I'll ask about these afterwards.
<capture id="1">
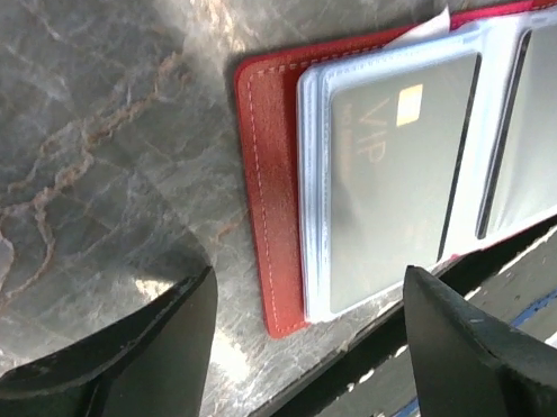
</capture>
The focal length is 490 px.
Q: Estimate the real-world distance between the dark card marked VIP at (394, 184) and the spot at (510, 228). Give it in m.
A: ~0.082 m
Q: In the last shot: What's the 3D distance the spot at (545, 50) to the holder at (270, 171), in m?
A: ~0.100 m
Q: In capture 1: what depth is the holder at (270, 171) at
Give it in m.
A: ~0.141 m
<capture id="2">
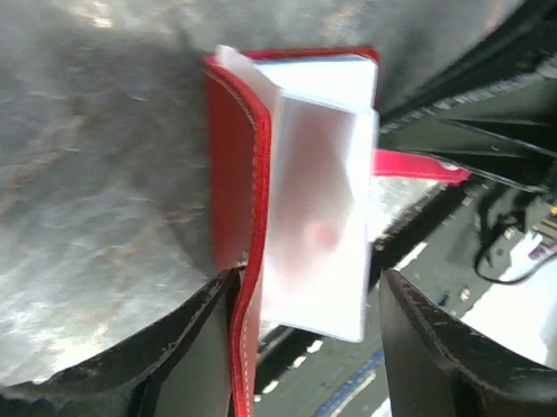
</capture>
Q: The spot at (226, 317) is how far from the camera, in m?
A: ~0.121 m
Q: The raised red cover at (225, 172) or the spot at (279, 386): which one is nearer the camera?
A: The raised red cover at (225, 172)
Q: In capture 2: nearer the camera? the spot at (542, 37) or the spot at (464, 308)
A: The spot at (542, 37)
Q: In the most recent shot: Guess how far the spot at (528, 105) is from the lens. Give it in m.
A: ~0.187 m
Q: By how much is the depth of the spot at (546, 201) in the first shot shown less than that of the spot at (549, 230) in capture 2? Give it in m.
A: 0.195 m
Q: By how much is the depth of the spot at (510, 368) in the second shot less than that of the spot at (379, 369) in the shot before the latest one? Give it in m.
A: 0.162 m
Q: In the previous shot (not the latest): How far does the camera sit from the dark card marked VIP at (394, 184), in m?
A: ~0.154 m
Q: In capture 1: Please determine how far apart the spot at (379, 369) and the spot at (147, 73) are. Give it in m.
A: ~0.182 m
